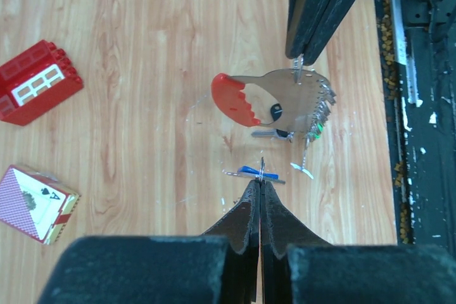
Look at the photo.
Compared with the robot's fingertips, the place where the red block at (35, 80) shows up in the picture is higher.
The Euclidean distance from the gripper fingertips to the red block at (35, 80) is 15.8 in.
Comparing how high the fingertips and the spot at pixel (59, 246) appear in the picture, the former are higher.
